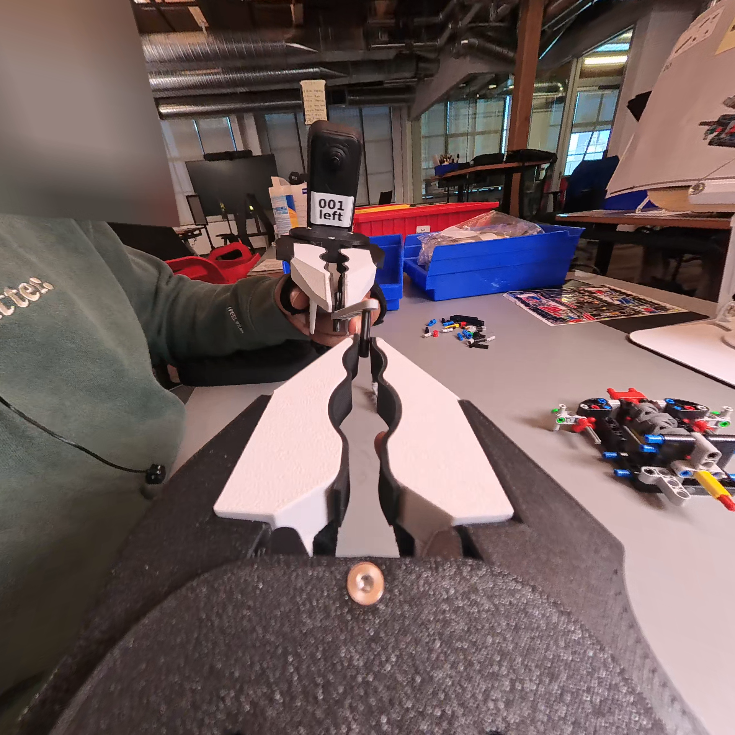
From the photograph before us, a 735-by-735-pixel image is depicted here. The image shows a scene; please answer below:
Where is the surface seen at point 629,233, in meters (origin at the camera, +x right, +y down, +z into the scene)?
(1.507, -0.771, 1.771)

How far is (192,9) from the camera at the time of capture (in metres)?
3.731

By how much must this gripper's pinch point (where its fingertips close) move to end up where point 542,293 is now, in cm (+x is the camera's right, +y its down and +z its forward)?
(32.6, -12.5, 42.3)

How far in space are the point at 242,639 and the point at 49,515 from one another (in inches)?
7.58

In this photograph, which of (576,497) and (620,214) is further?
(620,214)

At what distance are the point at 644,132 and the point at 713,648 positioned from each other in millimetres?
558

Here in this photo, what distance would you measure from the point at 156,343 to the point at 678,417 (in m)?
0.538

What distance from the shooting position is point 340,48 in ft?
14.817

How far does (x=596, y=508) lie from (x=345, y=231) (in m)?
0.296

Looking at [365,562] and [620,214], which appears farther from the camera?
[620,214]

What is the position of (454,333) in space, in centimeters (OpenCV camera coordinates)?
(12.9, -5.0, 45.4)

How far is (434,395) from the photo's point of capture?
96 millimetres

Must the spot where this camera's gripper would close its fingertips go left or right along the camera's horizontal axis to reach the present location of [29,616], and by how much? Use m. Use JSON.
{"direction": "left", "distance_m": 0.149}

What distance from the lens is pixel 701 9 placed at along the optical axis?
11.162 ft

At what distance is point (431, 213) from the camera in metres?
0.845

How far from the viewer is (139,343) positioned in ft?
0.943

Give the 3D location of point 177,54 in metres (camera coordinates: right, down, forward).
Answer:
(-2.562, -4.218, 4.156)

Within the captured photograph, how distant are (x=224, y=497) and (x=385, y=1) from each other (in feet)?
20.961

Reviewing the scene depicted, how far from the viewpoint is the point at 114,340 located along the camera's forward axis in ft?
0.841

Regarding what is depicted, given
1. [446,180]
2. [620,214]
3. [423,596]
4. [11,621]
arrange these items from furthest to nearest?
[446,180]
[620,214]
[11,621]
[423,596]

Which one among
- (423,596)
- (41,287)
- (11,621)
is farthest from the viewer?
(41,287)

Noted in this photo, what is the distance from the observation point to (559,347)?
0.389 meters

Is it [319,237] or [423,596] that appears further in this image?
[319,237]

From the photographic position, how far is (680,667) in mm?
130

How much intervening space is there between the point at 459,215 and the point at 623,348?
642 millimetres

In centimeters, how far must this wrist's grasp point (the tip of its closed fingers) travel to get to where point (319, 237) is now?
15.3

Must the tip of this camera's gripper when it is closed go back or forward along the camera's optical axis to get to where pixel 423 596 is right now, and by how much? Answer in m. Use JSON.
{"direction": "back", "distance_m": 0.105}
